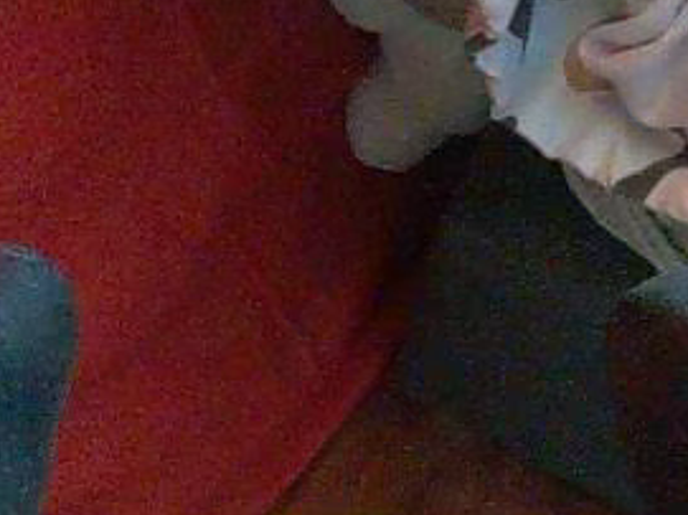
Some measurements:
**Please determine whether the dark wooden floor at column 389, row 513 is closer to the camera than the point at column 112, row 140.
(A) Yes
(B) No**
B

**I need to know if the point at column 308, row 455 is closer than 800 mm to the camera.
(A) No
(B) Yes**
B

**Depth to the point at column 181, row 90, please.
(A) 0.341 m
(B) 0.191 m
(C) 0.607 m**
A

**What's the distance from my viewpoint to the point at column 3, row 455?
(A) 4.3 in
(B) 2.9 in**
B

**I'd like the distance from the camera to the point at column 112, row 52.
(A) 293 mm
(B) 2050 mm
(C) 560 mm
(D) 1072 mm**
A

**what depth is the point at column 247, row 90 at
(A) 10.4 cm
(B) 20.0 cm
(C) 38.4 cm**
C

